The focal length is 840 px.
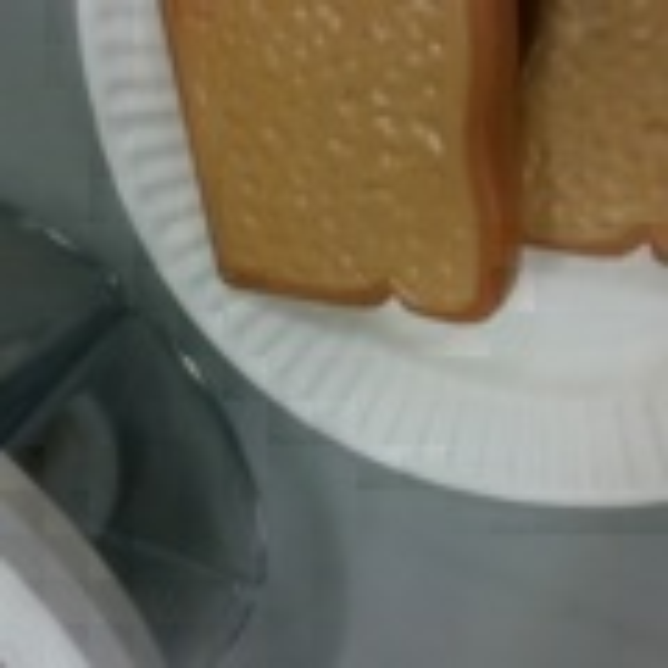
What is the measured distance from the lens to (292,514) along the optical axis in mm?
296

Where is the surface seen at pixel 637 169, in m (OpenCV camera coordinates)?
(0.060, -0.041, 0.184)

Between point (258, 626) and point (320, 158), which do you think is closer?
point (320, 158)

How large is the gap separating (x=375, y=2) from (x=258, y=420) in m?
0.15

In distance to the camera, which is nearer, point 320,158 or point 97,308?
point 320,158

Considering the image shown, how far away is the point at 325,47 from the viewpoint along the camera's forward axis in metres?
0.18

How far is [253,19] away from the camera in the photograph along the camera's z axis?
183 millimetres

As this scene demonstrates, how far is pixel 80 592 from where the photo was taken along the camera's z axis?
20.5 centimetres

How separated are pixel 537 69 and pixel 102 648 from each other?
170 mm

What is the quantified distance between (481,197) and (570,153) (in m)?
0.03

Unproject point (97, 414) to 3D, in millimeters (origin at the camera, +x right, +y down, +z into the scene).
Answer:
(-87, 18, 279)

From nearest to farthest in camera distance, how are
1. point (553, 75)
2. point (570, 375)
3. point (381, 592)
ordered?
point (553, 75)
point (570, 375)
point (381, 592)

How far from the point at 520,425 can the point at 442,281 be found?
0.07m

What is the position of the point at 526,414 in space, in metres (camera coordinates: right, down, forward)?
(0.046, 0.015, 0.237)

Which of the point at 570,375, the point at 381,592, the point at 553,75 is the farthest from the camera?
the point at 381,592

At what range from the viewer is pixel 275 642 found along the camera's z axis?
0.33m

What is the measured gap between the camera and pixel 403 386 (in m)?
0.24

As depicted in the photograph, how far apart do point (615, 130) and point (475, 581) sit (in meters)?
0.16

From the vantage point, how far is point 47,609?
201 millimetres

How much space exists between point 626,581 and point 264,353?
0.14 m

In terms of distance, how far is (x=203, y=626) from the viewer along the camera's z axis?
0.986 ft

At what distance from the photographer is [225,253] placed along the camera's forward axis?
0.22 metres
